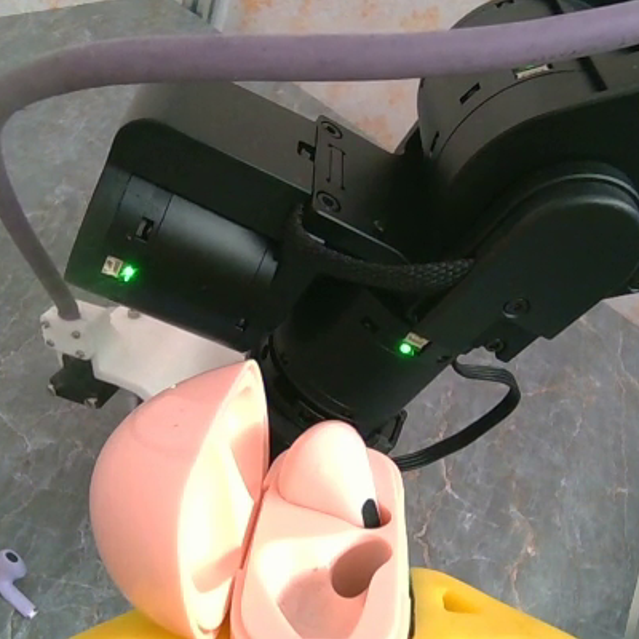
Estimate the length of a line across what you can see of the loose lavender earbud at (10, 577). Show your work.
Actual size ≈ 2.9 cm
Opposite edges: (4, 550), (18, 612)
Size in pixels = √((18 - 4)² + (612 - 550)²) = 64 px
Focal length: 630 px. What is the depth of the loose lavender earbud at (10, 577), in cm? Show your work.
Depth = focal length · actual size / size in pixels = 630 · 2.9 / 64 = 28.5 cm
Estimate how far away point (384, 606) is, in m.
0.070
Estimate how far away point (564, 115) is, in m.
0.130
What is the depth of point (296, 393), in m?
0.219
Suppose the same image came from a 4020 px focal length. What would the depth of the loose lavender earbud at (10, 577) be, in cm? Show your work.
Depth = focal length · actual size / size in pixels = 4020 · 2.9 / 64 = 182.2 cm
